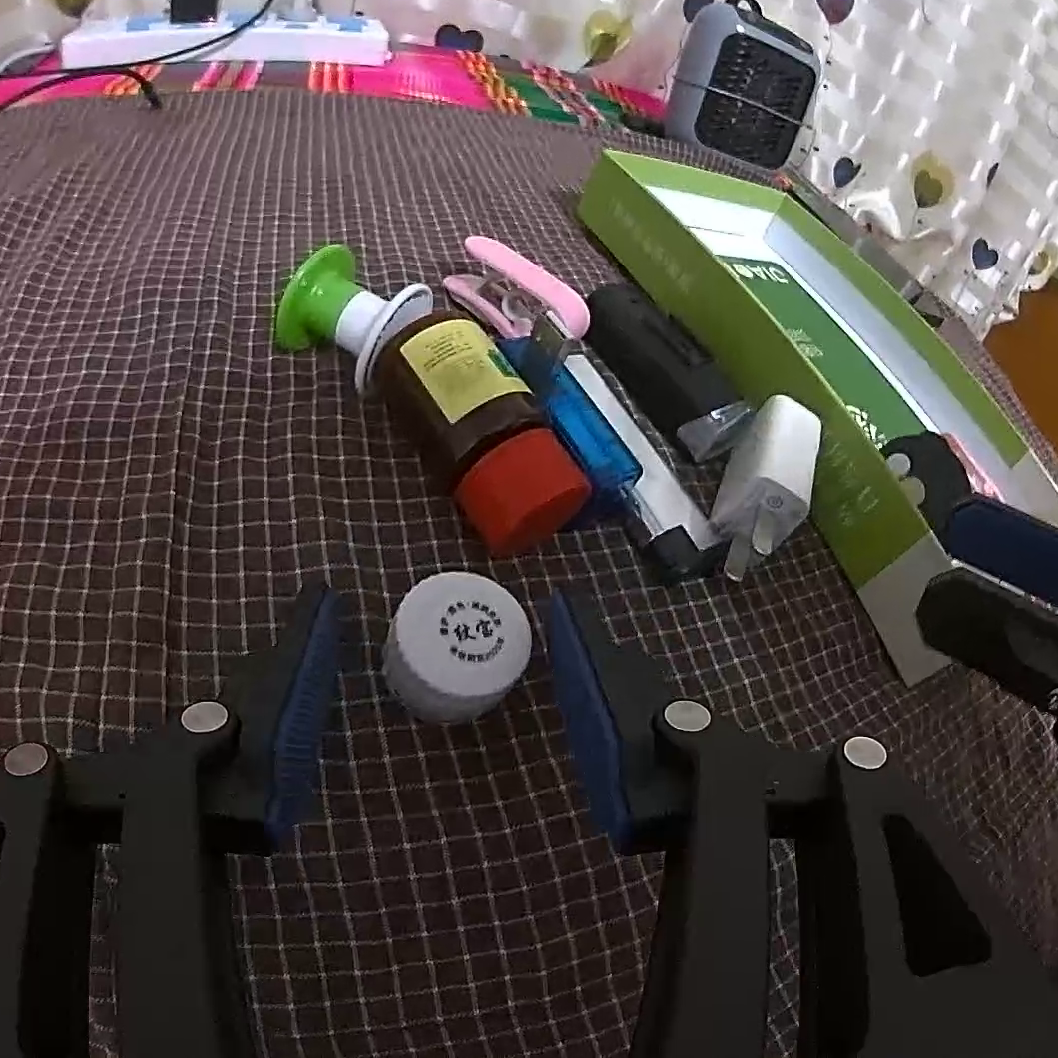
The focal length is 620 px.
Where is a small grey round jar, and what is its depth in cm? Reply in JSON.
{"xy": [458, 643], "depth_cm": 10.9}
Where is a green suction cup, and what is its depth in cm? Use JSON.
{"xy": [313, 298], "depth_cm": 15.8}
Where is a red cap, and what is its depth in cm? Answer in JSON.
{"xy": [524, 490], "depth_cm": 12.9}
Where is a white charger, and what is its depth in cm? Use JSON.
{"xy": [766, 486], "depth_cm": 14.1}
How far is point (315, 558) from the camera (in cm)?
13.4
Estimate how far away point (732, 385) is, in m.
0.18
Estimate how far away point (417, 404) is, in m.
0.14
